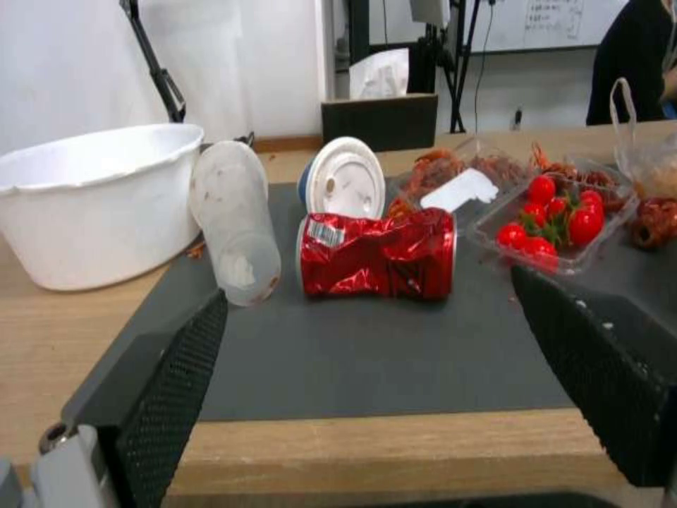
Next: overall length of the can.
About 5.0 inches
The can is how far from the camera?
About 11.6 inches
